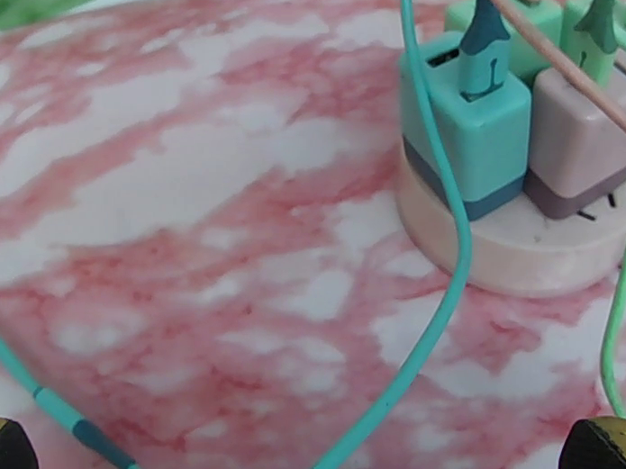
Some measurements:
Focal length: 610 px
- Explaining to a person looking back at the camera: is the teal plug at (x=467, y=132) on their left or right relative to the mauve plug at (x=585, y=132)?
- Right
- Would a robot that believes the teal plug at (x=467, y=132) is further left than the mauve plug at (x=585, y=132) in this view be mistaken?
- No
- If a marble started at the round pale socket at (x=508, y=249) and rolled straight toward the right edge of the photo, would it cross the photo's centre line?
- No
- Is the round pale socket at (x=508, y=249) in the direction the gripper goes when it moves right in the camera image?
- Yes
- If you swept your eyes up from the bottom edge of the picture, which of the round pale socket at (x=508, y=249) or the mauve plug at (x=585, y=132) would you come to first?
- The round pale socket
